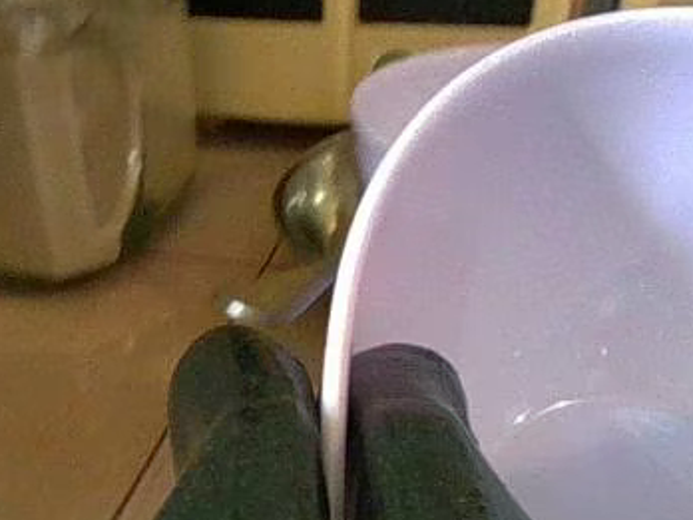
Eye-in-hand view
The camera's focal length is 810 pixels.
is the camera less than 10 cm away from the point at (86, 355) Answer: Nope
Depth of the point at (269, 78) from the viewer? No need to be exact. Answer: ~37 cm
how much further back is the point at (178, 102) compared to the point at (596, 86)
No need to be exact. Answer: ~19 cm
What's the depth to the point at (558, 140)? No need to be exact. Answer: ~13 cm
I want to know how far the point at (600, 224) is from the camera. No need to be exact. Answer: ~14 cm
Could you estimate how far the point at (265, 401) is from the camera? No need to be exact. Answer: ~8 cm
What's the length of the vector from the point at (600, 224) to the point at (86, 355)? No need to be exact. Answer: ~18 cm
